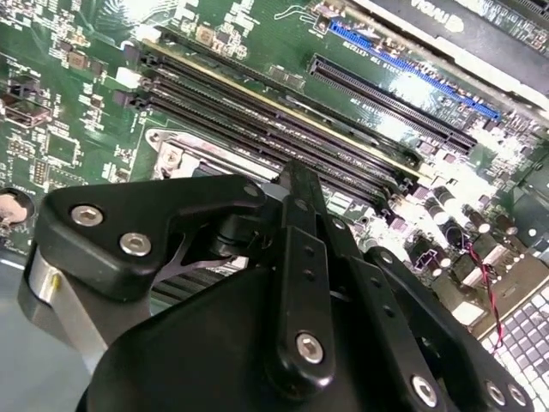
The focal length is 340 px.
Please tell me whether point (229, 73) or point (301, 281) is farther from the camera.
Looks like point (229, 73).
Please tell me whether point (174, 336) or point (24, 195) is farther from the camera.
Looks like point (24, 195).
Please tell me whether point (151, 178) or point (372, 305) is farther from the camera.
Looks like point (151, 178).
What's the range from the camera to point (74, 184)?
The depth is 19.7 centimetres.
